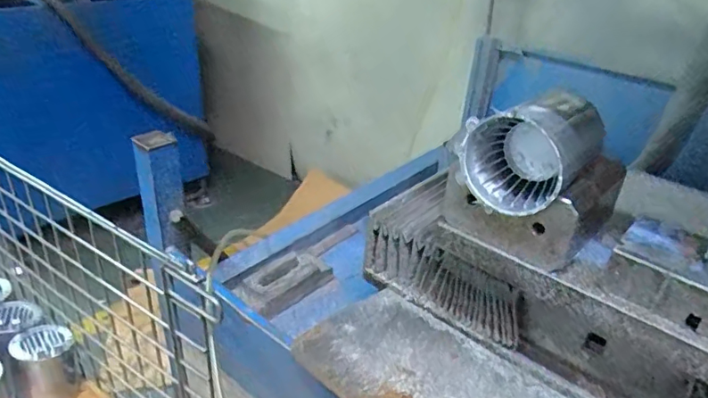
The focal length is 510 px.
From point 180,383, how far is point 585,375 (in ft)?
1.642

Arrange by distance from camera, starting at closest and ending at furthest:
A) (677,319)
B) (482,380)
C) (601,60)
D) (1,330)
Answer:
(677,319) → (482,380) → (1,330) → (601,60)

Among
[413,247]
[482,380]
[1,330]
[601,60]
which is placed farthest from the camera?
[601,60]

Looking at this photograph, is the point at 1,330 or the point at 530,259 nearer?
the point at 530,259

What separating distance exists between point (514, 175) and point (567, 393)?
24.2cm

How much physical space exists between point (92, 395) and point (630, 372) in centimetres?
80.9

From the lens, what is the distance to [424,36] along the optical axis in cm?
195.6

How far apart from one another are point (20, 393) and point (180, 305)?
0.428m

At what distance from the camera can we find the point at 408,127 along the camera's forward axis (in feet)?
7.269

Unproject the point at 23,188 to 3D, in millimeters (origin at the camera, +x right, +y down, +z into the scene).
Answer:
(-467, -14, 721)

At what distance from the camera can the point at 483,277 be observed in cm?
56.4

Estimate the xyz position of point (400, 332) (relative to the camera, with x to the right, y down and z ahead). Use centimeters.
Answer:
(5.4, 15.5, 59.1)

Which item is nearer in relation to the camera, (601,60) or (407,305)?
(407,305)

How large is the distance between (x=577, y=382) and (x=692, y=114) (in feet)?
1.622

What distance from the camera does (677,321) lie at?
0.417 metres

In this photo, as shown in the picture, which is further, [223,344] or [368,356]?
[223,344]

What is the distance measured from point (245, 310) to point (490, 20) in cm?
119.5

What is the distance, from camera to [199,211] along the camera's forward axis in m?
2.308

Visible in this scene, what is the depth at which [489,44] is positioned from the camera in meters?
1.177

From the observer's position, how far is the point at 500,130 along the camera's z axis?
48.9cm

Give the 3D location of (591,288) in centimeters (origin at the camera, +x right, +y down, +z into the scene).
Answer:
(21.3, 8.0, 45.7)

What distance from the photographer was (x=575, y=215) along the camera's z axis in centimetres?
43.5

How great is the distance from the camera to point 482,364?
560mm
